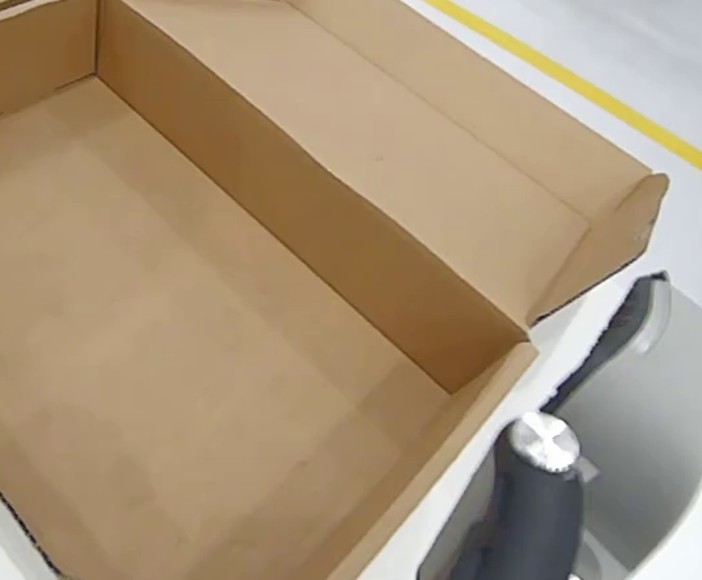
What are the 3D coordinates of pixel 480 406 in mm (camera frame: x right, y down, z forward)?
(56, 53, 303)

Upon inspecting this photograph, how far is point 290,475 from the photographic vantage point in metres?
0.310

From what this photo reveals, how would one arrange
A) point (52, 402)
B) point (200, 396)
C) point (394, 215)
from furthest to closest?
point (394, 215), point (200, 396), point (52, 402)

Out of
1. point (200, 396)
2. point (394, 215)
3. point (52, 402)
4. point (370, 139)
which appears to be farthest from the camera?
point (370, 139)

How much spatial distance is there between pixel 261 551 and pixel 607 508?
22.3 cm

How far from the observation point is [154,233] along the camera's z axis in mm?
356

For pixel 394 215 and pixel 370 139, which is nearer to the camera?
pixel 394 215

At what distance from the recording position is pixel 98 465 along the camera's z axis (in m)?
0.276

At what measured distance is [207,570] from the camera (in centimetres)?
27.2

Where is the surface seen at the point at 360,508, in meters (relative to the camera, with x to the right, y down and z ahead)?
(0.002, 0.105, 0.312)

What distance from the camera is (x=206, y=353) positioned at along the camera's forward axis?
1.071 ft

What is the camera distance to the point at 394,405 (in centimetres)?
35.4

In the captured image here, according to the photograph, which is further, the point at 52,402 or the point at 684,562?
the point at 684,562

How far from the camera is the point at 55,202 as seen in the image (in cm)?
34.4

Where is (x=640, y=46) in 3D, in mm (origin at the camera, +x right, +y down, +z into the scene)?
(940, -799, 2194)

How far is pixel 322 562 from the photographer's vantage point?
10.83 inches

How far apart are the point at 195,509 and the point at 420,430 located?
0.128m

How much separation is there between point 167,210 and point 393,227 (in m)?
0.136

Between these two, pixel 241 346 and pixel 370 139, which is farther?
pixel 370 139

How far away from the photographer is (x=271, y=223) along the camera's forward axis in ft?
1.256

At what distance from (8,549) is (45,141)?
242mm

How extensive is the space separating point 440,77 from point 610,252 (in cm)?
22.2

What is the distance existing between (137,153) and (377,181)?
15.5cm
